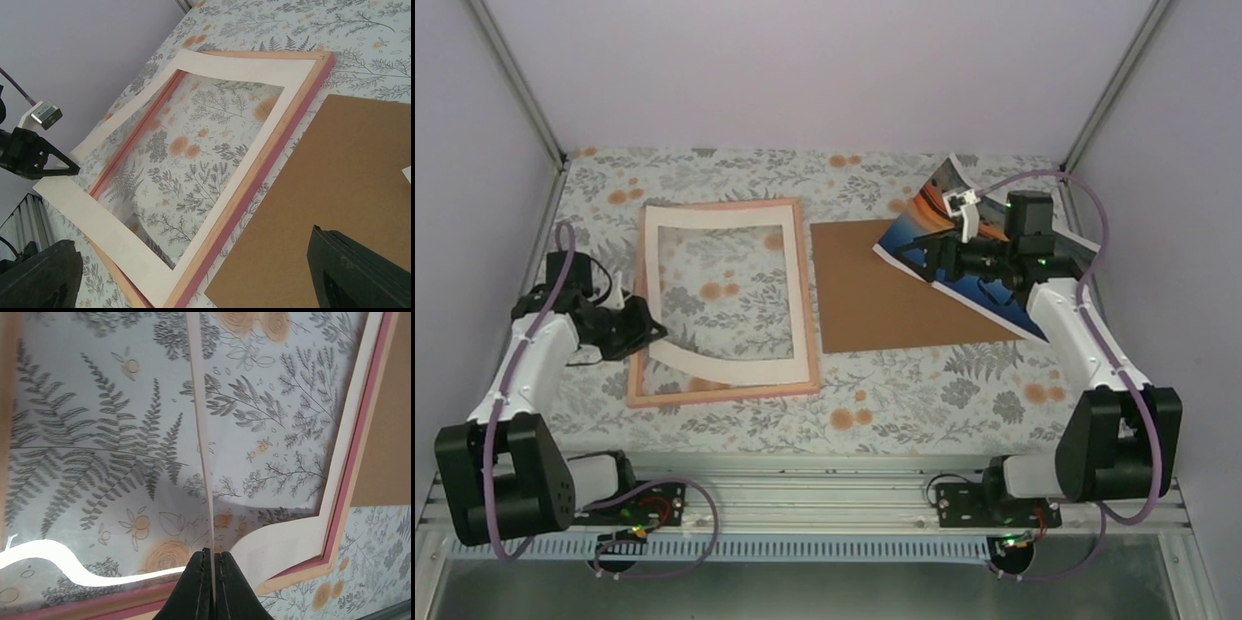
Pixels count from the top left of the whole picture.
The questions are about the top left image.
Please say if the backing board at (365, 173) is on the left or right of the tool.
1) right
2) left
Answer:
1) right
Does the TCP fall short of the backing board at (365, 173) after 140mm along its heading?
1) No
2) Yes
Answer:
2) Yes
